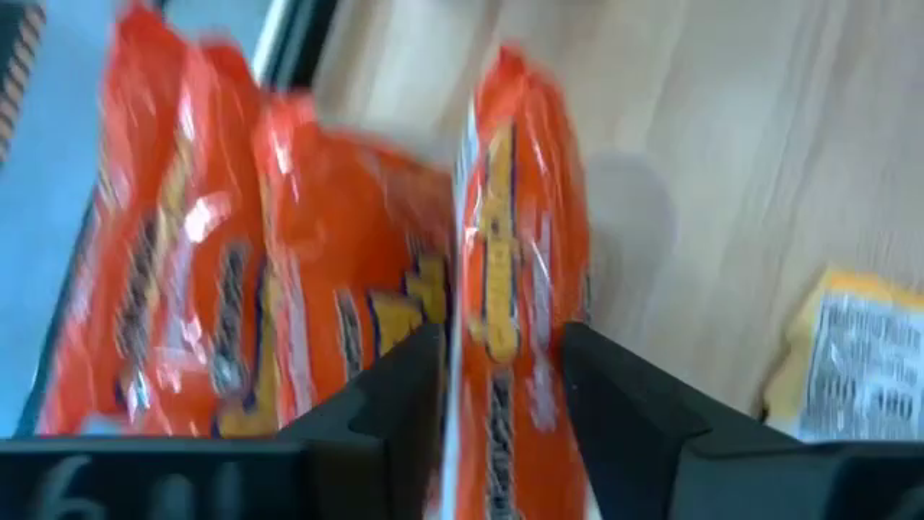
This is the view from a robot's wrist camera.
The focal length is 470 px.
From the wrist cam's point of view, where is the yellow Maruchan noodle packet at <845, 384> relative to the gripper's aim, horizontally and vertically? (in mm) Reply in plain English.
The lateral and vertical move bringing the gripper in line with the yellow Maruchan noodle packet at <845, 384> is 125 mm to the right and 41 mm down.
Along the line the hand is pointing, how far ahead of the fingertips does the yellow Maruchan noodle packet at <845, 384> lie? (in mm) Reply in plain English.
Counting only the direction the gripper points, the yellow Maruchan noodle packet at <845, 384> is ahead of the jaw tips by 44 mm.
